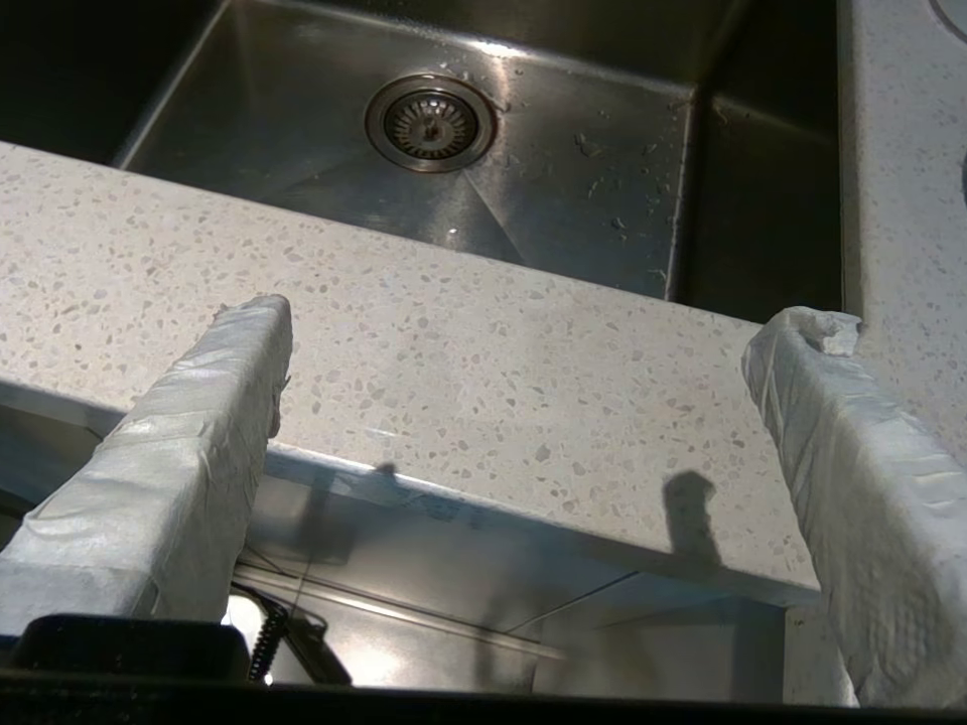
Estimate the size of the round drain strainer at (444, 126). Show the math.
Physical size ≈ 11.4 cm
Opposite edges: (367, 113), (491, 134)
Size in pixels = √((491 - 367)² + (134 - 113)²) = 126 px
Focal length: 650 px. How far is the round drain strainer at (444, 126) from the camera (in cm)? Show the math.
Depth = focal length × physical size / size in pixels = 650 × 11.4 / 126 = 58.8 cm
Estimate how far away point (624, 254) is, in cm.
52.5
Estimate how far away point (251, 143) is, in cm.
56.3
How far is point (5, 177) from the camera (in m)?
0.27
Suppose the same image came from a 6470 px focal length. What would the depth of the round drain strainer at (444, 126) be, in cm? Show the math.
Depth = focal length × physical size / size in pixels = 6470 × 11.4 / 126 = 585.4 cm
